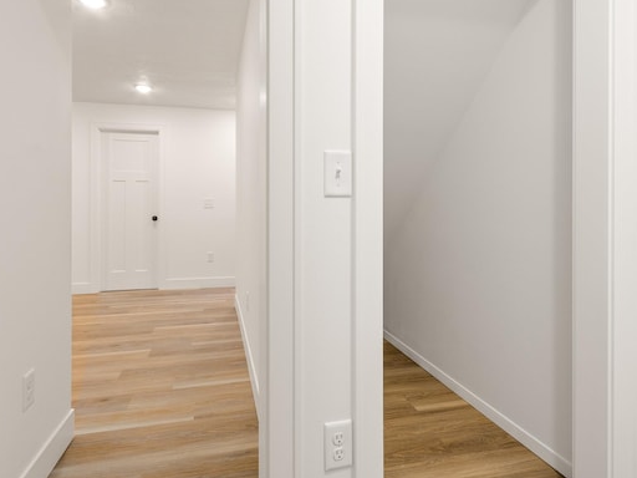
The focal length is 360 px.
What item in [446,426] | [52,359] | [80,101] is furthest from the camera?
[80,101]

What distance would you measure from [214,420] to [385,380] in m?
1.05

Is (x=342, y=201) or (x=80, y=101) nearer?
(x=342, y=201)

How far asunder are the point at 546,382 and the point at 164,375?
82.6 inches

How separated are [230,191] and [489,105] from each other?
12.4 ft

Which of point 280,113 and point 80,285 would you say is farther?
point 80,285

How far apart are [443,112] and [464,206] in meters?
0.53

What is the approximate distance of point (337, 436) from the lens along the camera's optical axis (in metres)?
1.01

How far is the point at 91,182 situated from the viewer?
14.6 feet

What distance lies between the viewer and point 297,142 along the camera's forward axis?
954 millimetres

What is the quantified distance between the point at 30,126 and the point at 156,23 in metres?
1.78

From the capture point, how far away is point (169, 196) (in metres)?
4.75

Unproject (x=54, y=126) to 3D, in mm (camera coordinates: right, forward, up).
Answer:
(-1068, 1405, 454)

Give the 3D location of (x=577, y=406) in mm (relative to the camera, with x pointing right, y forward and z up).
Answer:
(898, 1285, -581)

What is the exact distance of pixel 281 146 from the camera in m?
0.95

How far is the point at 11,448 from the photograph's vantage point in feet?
3.71

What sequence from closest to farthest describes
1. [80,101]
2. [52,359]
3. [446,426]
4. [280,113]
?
[280,113], [52,359], [446,426], [80,101]

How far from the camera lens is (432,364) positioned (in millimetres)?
2380

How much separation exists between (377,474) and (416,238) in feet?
5.83

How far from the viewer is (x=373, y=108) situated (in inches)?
39.7

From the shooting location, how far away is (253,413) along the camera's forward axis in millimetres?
1859

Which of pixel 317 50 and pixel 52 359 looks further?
pixel 52 359

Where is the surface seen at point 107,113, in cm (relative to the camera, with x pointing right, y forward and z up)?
(-269, 446, 159)
